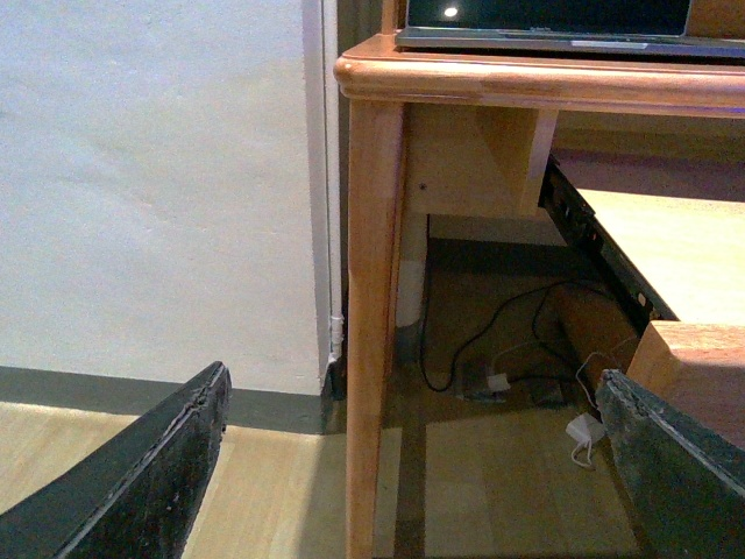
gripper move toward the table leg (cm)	left: 0.5 / up: 0.3 / forward: 27.4
